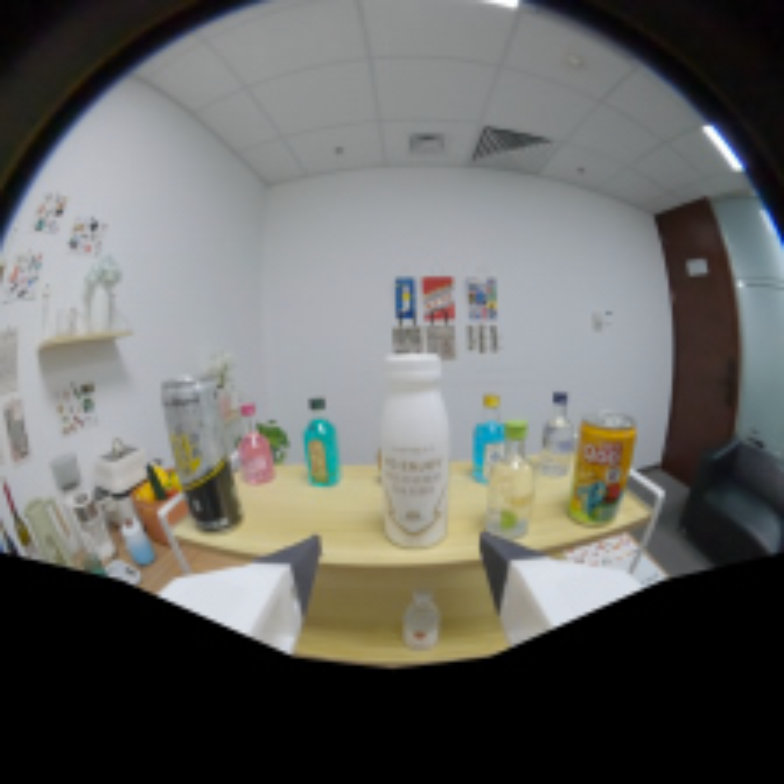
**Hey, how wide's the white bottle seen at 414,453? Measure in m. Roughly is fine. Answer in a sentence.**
The span of the white bottle seen at 414,453 from edge to edge is 0.05 m.

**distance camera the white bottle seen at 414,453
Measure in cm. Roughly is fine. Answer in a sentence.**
The camera is separated from the white bottle seen at 414,453 by 21 cm.

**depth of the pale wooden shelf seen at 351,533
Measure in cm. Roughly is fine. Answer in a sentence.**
The depth of the pale wooden shelf seen at 351,533 is 24 cm.

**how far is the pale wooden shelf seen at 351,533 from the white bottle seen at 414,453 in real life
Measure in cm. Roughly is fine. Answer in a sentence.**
The white bottle seen at 414,453 and the pale wooden shelf seen at 351,533 are 10 cm apart.

